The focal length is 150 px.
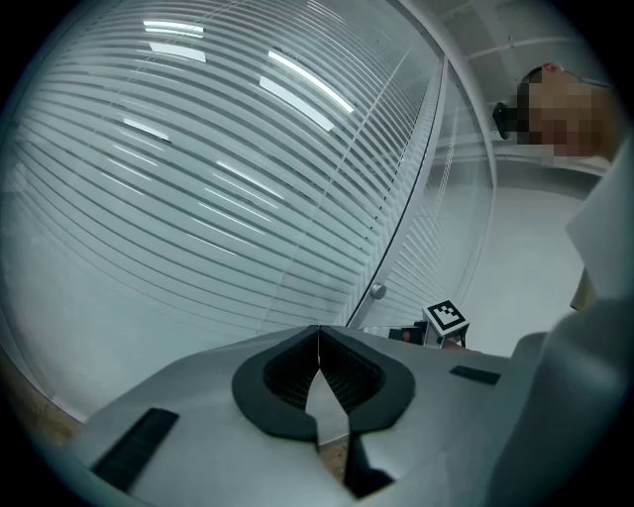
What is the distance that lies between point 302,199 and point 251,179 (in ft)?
0.232

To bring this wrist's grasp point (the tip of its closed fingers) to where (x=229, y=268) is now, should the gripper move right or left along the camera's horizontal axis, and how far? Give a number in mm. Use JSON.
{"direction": "left", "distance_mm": 119}

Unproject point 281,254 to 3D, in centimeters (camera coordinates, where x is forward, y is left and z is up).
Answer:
(20.1, 4.8, -0.3)

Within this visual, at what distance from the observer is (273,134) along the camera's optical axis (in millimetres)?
154

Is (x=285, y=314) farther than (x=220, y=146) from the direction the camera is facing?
Yes

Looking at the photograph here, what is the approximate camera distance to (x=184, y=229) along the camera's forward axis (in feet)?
0.455

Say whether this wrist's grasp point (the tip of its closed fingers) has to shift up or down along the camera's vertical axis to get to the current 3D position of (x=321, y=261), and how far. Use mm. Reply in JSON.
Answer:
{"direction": "up", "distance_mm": 39}

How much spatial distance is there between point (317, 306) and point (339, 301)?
0.146ft

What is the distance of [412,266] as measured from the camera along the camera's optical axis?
0.355 m

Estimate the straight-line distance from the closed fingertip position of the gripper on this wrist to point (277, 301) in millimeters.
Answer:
124

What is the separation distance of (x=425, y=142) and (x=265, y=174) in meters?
0.382

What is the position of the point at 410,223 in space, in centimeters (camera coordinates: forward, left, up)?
(28.2, -19.7, 6.2)

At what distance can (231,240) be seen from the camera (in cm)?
16.7

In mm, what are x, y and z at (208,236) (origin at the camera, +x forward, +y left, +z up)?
(153, 128, 20)

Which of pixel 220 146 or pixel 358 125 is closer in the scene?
pixel 220 146

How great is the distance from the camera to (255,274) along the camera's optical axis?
0.622 feet

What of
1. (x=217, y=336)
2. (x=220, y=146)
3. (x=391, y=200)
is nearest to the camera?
(x=220, y=146)

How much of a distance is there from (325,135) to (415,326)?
1.090 ft

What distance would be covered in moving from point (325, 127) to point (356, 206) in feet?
0.428

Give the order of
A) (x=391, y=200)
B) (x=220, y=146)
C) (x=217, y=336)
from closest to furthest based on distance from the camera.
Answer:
(x=220, y=146), (x=217, y=336), (x=391, y=200)

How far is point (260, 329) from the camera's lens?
0.210m

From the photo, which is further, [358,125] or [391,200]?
[391,200]

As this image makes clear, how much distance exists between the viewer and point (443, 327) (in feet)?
0.590

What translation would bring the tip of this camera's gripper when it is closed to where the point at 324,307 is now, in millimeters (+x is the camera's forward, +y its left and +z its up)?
(143, -5, -43)

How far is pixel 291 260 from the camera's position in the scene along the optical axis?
21.0 centimetres

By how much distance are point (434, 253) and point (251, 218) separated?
513mm

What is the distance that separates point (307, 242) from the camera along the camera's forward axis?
0.710 ft
